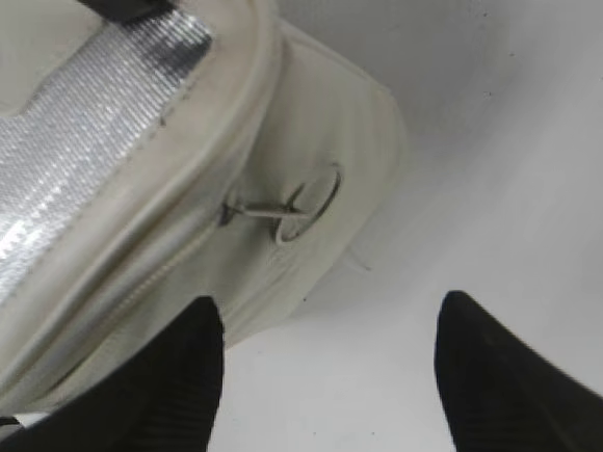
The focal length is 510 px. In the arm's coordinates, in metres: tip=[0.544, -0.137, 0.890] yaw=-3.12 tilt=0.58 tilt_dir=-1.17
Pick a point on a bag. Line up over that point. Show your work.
Bag: pixel (333, 114)
Where the gripper would land: (382, 312)
Offset right in the picture ~ -0.004 m
Offset up in the picture ~ 0.063 m
Picture right, in the arm's axes = (cos(yaw), sin(yaw)) = (cos(-3.12), sin(-3.12)) = (-1.000, -0.022)
Picture up, in the arm's axes = (-sin(yaw), cos(yaw)) = (0.022, -1.000)
Move = offset right * picture right + offset up * picture up = -0.004 * (-1.000, -0.022) + 0.063 * (0.022, -1.000) = (0.005, -0.063) m
Goal = tip + move = (0.544, -0.137) + (0.005, -0.063) = (0.549, -0.200) m
Distance to move = sqrt(0.005**2 + (-0.063)**2) = 0.063 m
Lined up before moving (within 0.02 m)? 0.063 >= 0.02, so no
